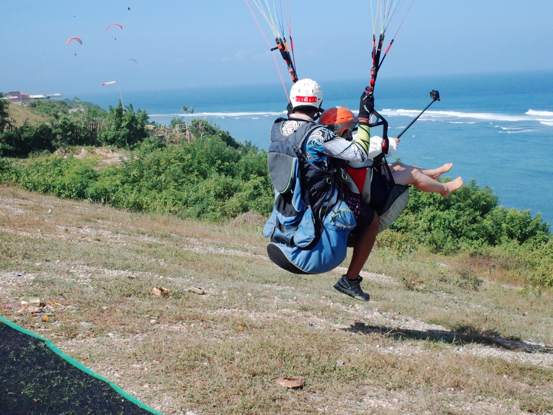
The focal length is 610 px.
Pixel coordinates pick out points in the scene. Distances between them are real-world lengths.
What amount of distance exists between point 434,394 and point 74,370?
3.07 meters

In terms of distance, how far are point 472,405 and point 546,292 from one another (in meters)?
12.2

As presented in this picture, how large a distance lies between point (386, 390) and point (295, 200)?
184 cm

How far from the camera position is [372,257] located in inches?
645

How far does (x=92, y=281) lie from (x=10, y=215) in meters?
5.94

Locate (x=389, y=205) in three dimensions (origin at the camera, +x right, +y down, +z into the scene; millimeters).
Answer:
(1166, -22, 6247)

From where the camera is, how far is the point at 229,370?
539 cm

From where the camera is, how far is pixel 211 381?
5168 mm

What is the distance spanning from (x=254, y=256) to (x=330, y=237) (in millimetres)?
7668

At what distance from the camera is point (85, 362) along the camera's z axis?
5.33 meters

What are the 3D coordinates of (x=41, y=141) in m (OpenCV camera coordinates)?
(-16.47, -4.67, 42.63)

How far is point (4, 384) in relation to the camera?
479 centimetres

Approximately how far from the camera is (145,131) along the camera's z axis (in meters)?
45.0

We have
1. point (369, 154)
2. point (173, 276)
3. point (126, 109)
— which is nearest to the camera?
point (369, 154)

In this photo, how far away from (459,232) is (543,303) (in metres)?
10.3

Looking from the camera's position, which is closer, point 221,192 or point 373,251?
point 373,251

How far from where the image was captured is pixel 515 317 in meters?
10.0

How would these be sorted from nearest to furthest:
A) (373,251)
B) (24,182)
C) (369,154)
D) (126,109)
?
(369,154) → (373,251) → (24,182) → (126,109)

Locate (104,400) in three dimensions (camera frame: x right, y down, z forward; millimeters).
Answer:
(-1291, 1441, 4698)

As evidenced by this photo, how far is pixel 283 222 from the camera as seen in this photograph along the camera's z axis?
5.72 metres

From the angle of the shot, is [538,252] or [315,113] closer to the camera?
[315,113]

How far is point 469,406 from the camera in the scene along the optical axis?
533cm

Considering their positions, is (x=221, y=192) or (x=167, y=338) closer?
(x=167, y=338)
